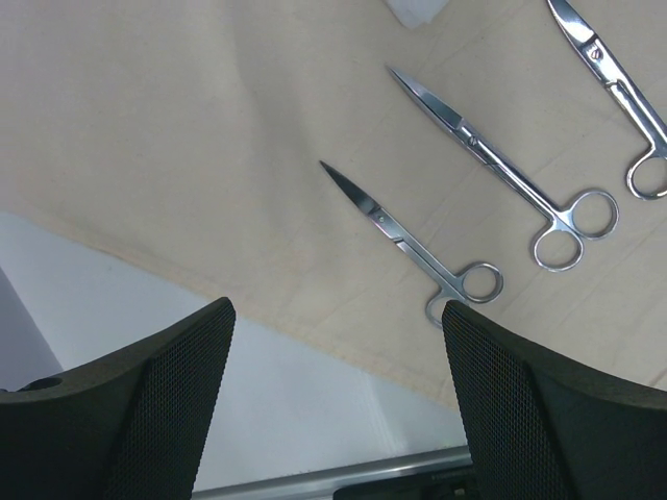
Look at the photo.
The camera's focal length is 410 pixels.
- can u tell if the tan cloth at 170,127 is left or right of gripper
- Left
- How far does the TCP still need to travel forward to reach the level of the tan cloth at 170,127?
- 11.8 centimeters
